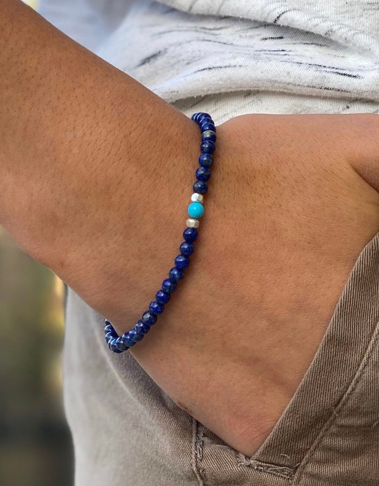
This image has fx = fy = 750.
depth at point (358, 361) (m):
0.20
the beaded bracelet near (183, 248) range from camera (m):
0.20
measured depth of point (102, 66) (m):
0.20
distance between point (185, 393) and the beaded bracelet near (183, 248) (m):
0.04
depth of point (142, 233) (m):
0.20
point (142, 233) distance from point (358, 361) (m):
0.07
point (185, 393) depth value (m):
0.21
